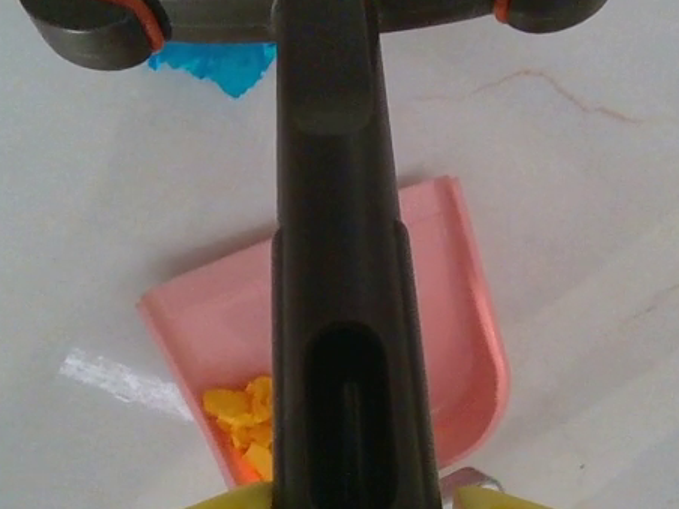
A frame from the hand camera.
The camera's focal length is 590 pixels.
(1) From the viewpoint of this shot, is the blue scrap at pixel [220, 68] under 50cm away? (yes/no)
Solution: yes
(2) From the viewpoint of this shot, is the black brush at pixel [332, 237] under 17cm away? (yes/no)
Solution: yes
(3) From the viewpoint of this shot, is the pink dustpan at pixel [458, 296] under 60cm away? (yes/no)
Solution: yes
(4) From the viewpoint of this shot, is the point at [107, 445] under 40cm away? (yes/no)
Solution: yes
(5) From the viewpoint of this shot, is the point at [531, 269] under 70cm away? (yes/no)
Solution: yes
